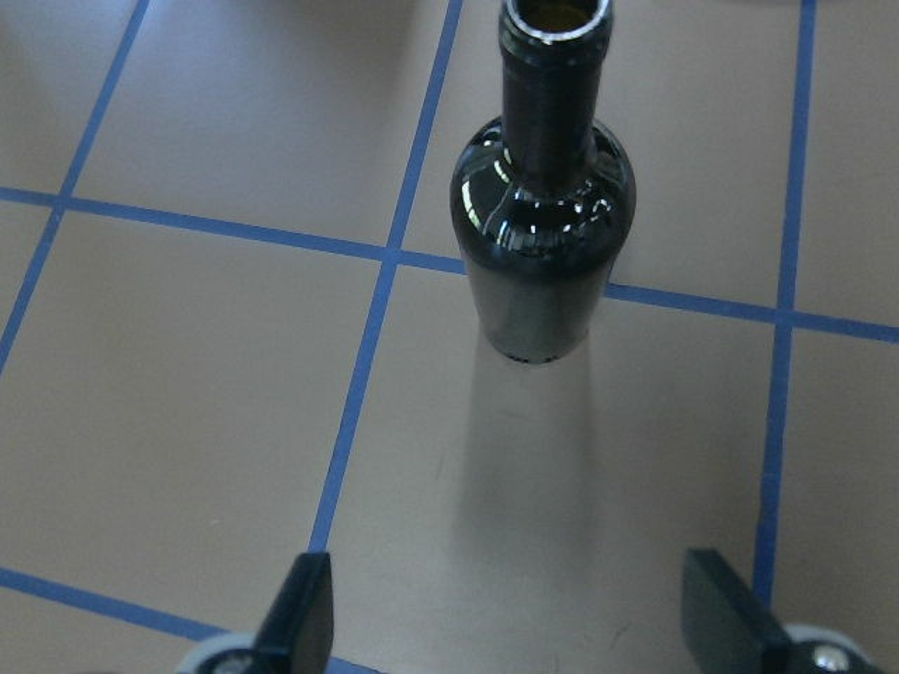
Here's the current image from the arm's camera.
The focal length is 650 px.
how far ahead along the gripper direction is the bottle @ (541, 190) -> 7.4 cm.
Point the gripper at the bottle @ (541, 190): going by the camera picture, up or down? -> Up.
how much left or right till im lined up with the bottle @ (541, 190) -> 1.8 cm right.
